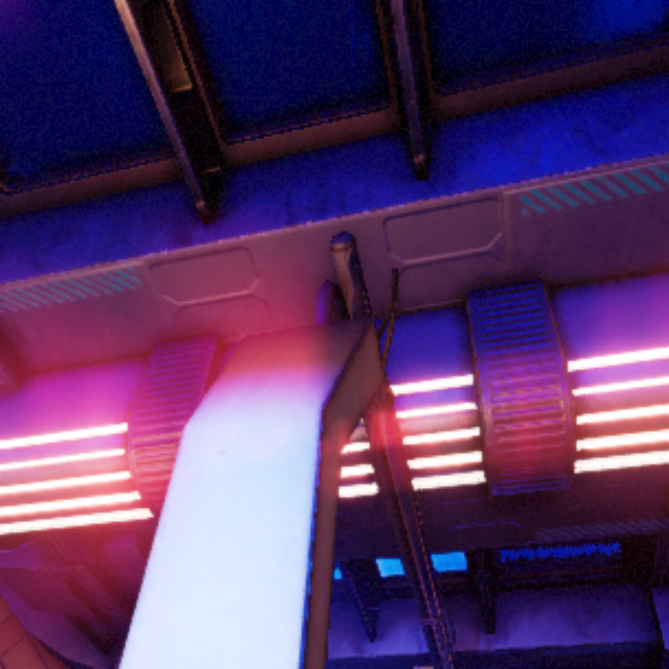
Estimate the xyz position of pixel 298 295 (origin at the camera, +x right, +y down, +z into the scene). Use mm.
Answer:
(-208, -186, 4010)

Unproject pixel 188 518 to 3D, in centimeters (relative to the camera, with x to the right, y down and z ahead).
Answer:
(-28, 35, 129)

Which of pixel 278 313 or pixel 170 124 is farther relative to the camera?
pixel 278 313

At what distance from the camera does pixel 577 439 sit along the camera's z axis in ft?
11.2

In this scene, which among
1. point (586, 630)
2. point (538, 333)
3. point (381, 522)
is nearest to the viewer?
point (538, 333)

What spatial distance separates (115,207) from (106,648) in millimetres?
5219

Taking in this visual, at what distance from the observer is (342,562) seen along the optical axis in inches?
230

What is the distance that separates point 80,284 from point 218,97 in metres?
1.29

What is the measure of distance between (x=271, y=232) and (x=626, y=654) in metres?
5.33

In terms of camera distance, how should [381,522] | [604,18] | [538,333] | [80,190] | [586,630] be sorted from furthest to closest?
1. [586,630]
2. [381,522]
3. [80,190]
4. [604,18]
5. [538,333]

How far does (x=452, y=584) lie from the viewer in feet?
22.2

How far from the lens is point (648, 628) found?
622 centimetres

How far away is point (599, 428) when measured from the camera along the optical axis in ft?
11.0

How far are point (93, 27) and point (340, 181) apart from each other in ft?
4.94

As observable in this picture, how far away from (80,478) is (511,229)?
2651 mm

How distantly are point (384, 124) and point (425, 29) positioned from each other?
476mm

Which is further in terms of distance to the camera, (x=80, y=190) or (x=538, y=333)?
(x=80, y=190)

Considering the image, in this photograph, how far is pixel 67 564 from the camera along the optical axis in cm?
533

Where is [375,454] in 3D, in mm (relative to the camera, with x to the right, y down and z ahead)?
(184, 567, 3189)

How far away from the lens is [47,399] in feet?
13.9

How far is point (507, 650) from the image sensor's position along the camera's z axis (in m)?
6.38

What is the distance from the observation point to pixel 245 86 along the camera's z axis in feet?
13.3

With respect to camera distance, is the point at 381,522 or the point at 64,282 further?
the point at 381,522
